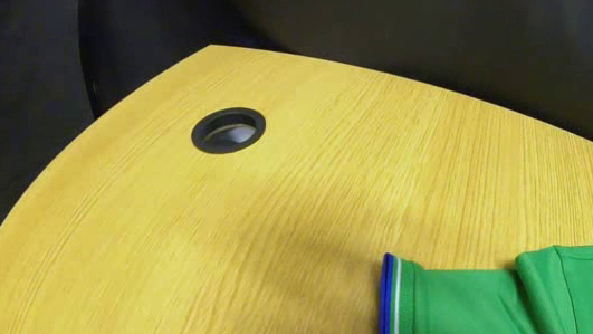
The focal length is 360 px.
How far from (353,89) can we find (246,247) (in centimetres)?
19.0

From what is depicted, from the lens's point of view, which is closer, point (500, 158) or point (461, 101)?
point (500, 158)

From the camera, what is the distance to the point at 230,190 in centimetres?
20.7

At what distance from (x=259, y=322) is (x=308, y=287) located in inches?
1.18

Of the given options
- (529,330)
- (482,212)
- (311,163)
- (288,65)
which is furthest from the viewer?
(288,65)

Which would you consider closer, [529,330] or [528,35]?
[529,330]

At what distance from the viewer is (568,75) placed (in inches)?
9.80

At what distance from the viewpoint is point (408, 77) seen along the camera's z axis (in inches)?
13.35

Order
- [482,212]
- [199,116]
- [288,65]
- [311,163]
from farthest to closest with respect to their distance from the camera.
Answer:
[288,65] → [199,116] → [311,163] → [482,212]

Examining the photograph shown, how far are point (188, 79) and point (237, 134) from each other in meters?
0.12

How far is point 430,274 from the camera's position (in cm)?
16.0

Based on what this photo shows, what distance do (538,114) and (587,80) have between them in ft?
0.21

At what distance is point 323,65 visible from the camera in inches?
13.52

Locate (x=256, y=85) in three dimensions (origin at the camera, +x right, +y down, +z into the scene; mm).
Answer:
(-40, -80, 309)

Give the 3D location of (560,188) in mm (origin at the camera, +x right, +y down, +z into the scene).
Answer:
(190, 11, 209)

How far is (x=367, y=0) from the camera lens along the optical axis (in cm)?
30.3

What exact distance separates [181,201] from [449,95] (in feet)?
0.81

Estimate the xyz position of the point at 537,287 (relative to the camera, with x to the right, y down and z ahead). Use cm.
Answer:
(12.0, 6.8, 14.0)

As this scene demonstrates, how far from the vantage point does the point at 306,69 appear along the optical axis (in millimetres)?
335

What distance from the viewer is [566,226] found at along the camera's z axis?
180 mm

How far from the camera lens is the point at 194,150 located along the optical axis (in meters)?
0.24

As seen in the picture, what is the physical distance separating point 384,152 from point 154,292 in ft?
0.56

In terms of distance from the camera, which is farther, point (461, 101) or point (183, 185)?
point (461, 101)
